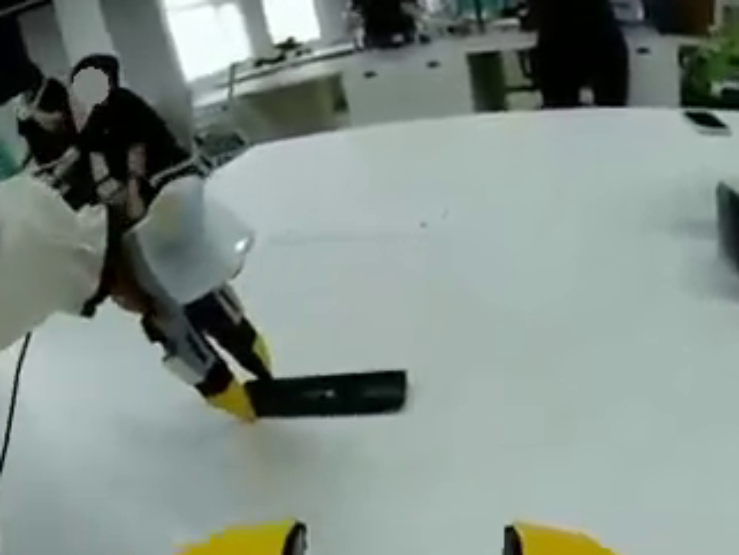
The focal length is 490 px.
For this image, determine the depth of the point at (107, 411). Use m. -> Approximately 0.450 m
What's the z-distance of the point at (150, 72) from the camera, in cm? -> Approximately 318.4 cm
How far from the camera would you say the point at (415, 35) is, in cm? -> Approximately 320.2 cm
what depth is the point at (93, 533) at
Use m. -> Approximately 0.310 m
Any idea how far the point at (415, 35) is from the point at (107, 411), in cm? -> Approximately 339.3 cm
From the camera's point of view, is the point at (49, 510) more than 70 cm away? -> No
